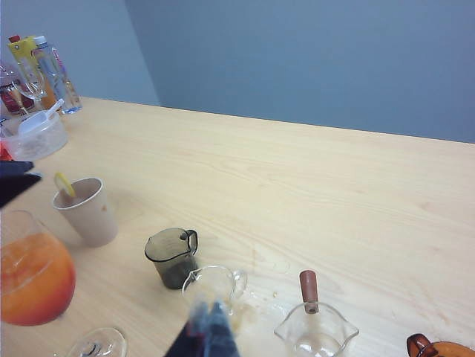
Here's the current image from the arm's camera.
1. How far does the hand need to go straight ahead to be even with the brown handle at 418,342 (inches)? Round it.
About 5 inches
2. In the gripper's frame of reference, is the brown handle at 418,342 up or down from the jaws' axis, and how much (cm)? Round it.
19 centimetres down
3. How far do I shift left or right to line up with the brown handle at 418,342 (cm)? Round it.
16 centimetres to the right
